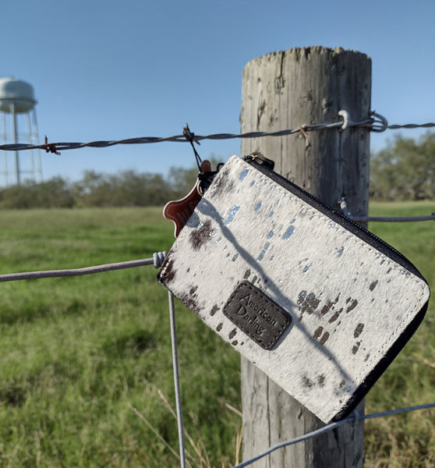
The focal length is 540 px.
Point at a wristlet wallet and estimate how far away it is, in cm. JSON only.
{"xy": [294, 287], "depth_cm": 42.8}
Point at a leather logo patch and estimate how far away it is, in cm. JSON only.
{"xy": [256, 315], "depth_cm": 43.5}
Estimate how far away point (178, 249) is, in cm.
46.6
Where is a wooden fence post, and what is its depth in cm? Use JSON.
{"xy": [324, 178], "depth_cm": 53.4}
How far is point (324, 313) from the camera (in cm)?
42.0
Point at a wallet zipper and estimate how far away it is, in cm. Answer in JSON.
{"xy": [331, 213], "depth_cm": 43.7}
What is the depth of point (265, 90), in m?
0.54
